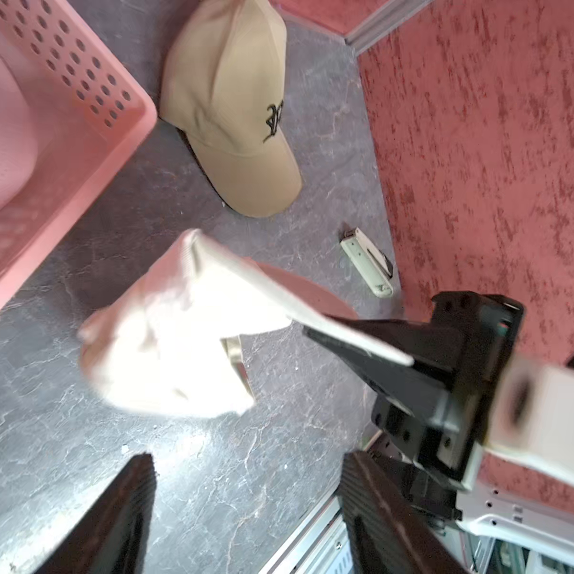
Please determine whether the brim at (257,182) exceeds 20 centimetres in straight-line distance from the gripper's fingertips.
A. Yes B. No
=> A
Quick check: is the beige cap at (221,98) to the right of the end effector?
A. Yes B. No
=> B
Tell me: right or left, which direction moves the gripper away from the black logo?
A. left B. right
=> A
In which vertical direction, as seen in the image, should the gripper move to get farther from the black logo?
A. up B. down
=> B
